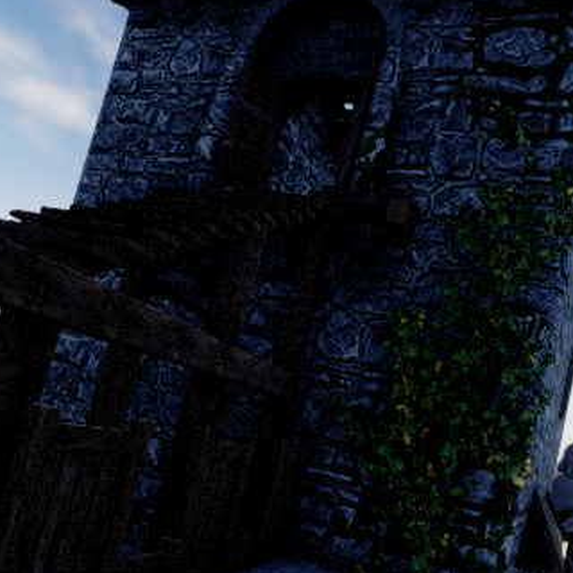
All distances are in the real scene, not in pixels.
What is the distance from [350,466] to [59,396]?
6.10 meters

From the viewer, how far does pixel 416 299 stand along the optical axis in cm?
867

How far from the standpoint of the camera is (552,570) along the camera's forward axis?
8062 millimetres

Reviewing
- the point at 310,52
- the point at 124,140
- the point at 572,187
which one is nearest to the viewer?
the point at 572,187

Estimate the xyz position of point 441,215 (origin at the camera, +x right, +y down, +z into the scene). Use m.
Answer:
(2.45, -1.06, 8.93)

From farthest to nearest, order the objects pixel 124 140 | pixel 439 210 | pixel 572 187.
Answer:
pixel 124 140 → pixel 439 210 → pixel 572 187

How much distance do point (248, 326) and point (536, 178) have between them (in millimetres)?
5147

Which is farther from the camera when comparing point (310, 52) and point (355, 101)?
point (310, 52)

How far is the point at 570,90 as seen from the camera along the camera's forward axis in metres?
8.58

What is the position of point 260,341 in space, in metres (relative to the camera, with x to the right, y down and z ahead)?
(-0.38, 0.97, 9.76)

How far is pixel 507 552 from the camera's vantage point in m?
7.16

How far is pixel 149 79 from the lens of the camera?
12933mm

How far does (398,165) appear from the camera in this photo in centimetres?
957

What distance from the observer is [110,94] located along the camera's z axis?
13.4m

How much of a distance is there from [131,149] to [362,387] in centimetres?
706

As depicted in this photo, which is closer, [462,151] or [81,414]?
[462,151]

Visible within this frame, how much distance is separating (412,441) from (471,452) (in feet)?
2.79

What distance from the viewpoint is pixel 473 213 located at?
8683 millimetres

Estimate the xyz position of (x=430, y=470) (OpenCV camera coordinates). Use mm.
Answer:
(2066, 2621, 7672)

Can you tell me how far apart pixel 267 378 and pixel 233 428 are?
6.72 ft

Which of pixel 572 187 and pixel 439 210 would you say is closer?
pixel 572 187

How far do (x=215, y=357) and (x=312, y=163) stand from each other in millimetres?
11950

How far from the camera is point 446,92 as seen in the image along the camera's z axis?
9.58 m
